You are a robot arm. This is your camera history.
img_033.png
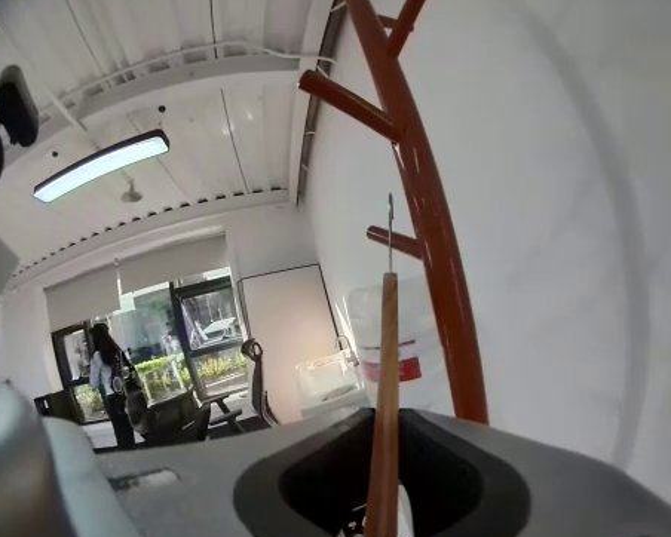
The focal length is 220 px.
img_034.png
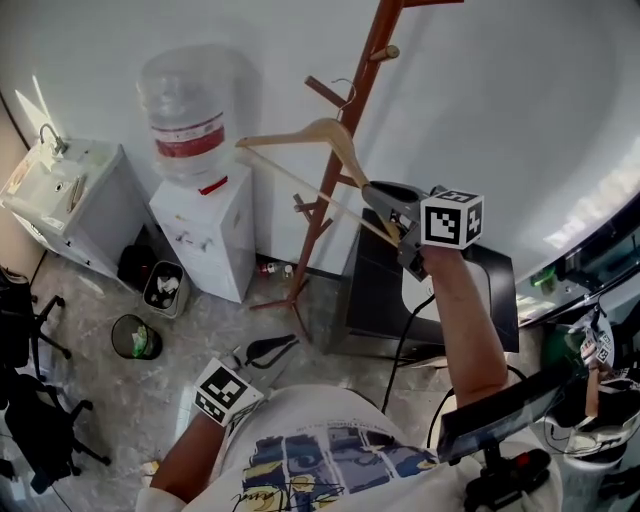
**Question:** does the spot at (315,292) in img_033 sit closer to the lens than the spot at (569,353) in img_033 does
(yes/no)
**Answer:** no

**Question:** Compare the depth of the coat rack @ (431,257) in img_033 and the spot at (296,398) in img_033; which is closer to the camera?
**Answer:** the coat rack @ (431,257) in img_033

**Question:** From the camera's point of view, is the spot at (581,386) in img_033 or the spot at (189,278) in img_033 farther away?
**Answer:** the spot at (189,278) in img_033

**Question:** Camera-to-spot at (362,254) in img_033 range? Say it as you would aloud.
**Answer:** one thousand one hundred ninety-one millimetres

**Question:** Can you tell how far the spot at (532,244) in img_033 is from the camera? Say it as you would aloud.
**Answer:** two hundred ninety-six millimetres

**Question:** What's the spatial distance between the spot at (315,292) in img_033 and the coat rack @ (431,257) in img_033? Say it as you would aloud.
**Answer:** two thousand five hundred thirty-six millimetres

